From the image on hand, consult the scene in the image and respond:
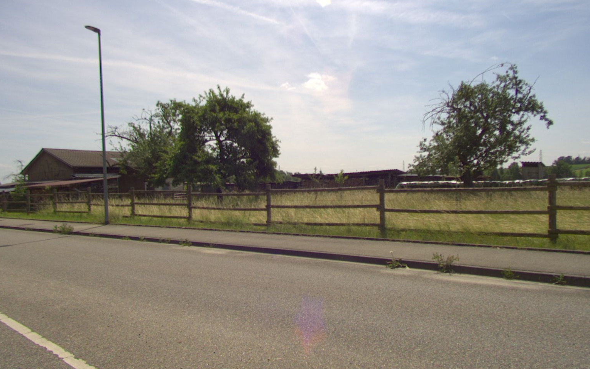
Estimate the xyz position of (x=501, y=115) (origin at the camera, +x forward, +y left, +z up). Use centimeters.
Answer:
(2223, -1157, 373)

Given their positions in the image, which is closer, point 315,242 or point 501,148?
point 315,242

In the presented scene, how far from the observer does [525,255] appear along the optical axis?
7411mm

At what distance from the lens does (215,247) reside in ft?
33.9

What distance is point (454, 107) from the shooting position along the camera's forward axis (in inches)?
983

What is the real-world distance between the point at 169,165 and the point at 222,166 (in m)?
5.63

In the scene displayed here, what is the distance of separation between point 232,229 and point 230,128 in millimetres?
14515

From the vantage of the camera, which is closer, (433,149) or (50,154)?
(433,149)

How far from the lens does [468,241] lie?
8862 mm

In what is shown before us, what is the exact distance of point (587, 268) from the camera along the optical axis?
6.43 meters

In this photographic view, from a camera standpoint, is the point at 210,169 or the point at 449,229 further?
the point at 210,169

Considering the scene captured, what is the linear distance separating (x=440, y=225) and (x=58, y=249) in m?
10.2

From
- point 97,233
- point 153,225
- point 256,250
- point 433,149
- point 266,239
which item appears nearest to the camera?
point 256,250

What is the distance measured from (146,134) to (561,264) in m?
33.5

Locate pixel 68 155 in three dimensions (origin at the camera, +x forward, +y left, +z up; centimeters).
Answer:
(4378, 2644, 331)

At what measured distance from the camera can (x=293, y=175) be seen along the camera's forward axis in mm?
40591

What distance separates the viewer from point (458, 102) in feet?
84.8

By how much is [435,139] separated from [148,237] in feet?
66.5

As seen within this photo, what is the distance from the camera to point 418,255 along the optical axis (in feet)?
26.0

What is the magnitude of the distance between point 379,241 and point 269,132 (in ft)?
55.6

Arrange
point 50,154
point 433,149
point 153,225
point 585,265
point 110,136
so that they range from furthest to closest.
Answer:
1. point 50,154
2. point 110,136
3. point 433,149
4. point 153,225
5. point 585,265

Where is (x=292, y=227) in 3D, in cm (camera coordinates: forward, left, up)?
(1198, 10, -129)

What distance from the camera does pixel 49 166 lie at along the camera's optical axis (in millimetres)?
43828
